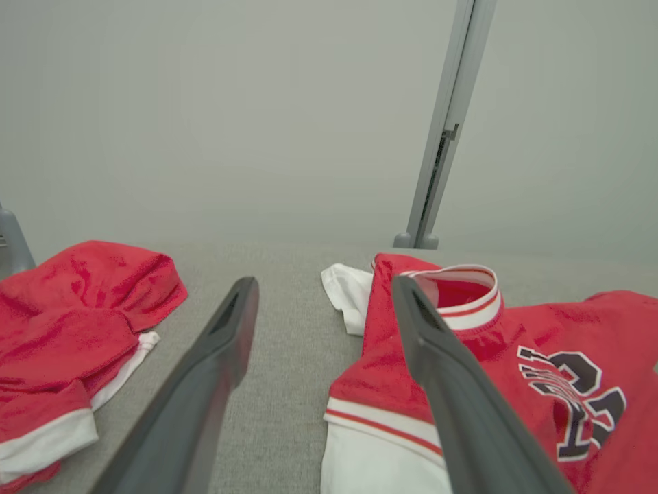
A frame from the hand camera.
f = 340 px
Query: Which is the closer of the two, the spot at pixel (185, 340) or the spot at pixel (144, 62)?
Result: spot at pixel (185, 340)
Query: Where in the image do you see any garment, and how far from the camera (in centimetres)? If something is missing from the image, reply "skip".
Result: (635, 328), 26.7cm
